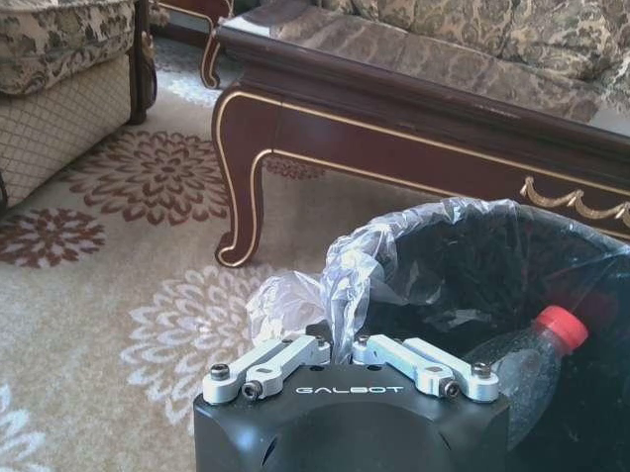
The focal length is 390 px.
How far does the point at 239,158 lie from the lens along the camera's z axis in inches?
28.98

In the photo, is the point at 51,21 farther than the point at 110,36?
No

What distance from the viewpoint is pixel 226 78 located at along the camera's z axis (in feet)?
6.32

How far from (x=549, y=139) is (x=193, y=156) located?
3.280ft

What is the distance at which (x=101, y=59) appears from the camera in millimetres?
947

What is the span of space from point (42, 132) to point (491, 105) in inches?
35.41

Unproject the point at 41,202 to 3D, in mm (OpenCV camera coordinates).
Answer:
(-640, -79, 907)

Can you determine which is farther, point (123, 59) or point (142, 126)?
point (142, 126)

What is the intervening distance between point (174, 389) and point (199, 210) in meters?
0.53

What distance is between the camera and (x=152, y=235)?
91.2cm

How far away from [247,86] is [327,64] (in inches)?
5.68

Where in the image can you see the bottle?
[523, 360]

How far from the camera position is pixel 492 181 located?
2.408 feet

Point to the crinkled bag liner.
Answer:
[325, 286]

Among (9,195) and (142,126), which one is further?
(142,126)

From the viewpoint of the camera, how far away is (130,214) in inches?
37.51

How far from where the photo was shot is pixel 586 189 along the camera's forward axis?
733 millimetres

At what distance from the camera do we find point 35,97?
31.16 inches

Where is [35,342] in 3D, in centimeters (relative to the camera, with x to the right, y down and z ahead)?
(-45.8, 17.5, 63.1)
